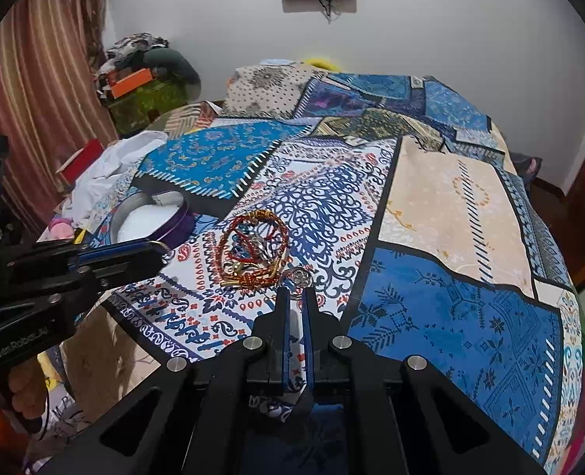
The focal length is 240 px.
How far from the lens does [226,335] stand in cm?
12.2

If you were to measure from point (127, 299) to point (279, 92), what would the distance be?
1.923ft

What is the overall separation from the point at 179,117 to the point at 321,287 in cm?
113.9

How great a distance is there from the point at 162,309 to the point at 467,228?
264mm

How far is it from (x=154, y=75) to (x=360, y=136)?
1.511 metres

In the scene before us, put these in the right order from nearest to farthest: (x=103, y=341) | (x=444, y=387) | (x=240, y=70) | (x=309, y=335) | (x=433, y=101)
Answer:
(x=444, y=387) → (x=309, y=335) → (x=103, y=341) → (x=433, y=101) → (x=240, y=70)

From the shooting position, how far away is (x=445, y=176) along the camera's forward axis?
24.5 centimetres

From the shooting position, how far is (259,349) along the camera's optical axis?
75 millimetres

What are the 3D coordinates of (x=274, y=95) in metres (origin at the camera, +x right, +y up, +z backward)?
(-0.045, 0.362, -0.540)

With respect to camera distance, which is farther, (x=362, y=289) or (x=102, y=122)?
(x=102, y=122)

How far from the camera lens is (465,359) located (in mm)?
97

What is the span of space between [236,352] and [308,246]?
104mm

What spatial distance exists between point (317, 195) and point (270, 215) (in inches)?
1.64

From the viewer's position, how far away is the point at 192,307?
5.42 inches

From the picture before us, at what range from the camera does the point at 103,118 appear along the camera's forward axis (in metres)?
1.190

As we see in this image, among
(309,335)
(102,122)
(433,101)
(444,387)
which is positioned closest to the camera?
(444,387)

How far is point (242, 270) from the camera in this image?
16.2 centimetres

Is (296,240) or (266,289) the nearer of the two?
(266,289)

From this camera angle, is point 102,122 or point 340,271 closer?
point 340,271

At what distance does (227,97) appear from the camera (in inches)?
23.28

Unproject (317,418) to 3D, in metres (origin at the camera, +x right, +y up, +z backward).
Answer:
(0.010, -0.074, -0.078)

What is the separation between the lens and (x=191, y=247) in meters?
0.182

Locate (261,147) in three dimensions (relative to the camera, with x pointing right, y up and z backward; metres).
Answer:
(-0.046, 0.131, -0.335)
